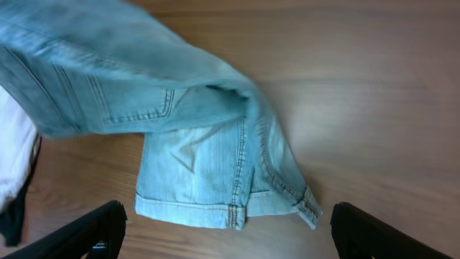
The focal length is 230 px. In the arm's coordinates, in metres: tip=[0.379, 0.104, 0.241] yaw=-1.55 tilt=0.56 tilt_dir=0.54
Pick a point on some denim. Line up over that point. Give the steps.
Denim: at (219, 135)
Going straight down, the gripper lands at: (280, 162)
Error right in the picture ≈ -0.090 m
Error up in the picture ≈ 0.037 m
Picture right, in the arm's axes = (cos(yaw), sin(yaw)) = (cos(-1.55), sin(-1.55)) = (0.021, -1.000)
Picture up, in the arm's axes = (-sin(yaw), cos(yaw)) = (1.000, 0.021)
Move = error right · picture right + error up · picture up = -0.090 · (0.021, -1.000) + 0.037 · (1.000, 0.021) = (0.035, 0.091) m
New position = tip + move = (0.379, 0.104) + (0.035, 0.091) = (0.414, 0.195) m
Distance to move = √(0.035² + 0.091²) = 0.097 m
Lined up before the move (within 0.02 m)? 0.097 ≥ 0.02, so no
